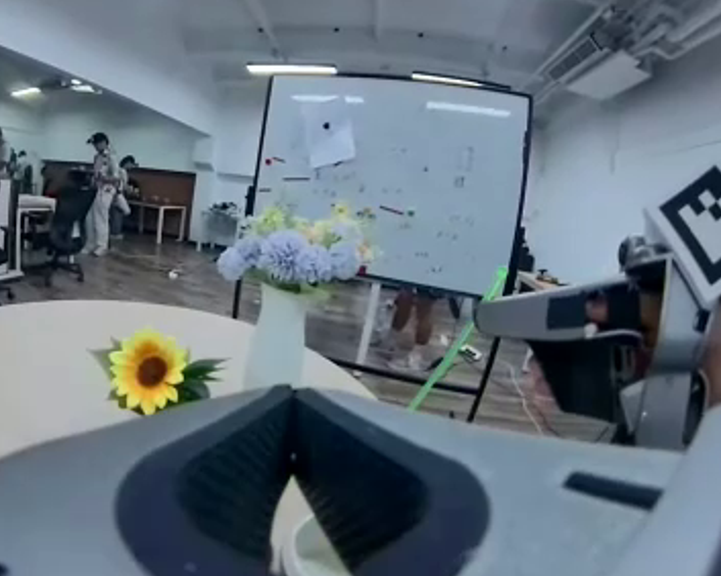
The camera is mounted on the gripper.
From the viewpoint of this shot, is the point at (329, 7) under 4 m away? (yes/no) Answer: Yes
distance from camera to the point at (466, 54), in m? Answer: 3.25 m
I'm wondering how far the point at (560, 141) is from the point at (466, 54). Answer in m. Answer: 1.93 m
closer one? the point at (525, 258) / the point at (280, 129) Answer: The point at (280, 129)
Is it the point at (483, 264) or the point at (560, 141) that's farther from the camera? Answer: The point at (560, 141)
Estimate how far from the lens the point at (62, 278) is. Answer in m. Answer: 2.08 m
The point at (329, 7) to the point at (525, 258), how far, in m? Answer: 4.34 m
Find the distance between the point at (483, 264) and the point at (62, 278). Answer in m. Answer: 3.37 m
